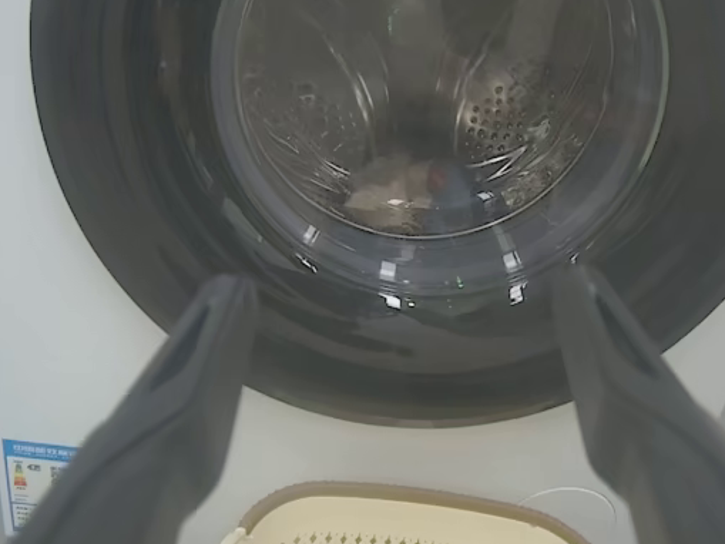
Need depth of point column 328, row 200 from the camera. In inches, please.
19.7 inches
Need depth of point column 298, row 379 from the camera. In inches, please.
20.4 inches
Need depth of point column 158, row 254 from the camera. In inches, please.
18.6 inches
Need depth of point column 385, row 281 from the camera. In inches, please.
20.4 inches
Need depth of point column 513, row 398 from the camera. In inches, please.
20.7 inches
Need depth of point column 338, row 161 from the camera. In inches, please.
19.2 inches
